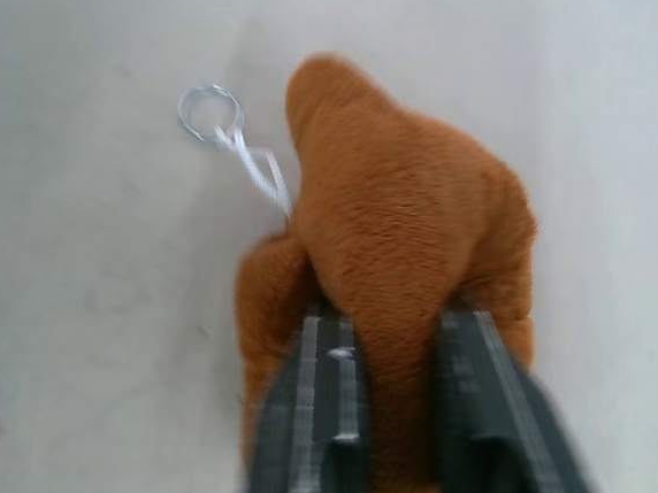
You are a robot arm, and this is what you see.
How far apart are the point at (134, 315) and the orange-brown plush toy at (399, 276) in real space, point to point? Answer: 68 mm
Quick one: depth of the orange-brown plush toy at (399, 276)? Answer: 75 mm
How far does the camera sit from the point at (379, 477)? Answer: 71 mm
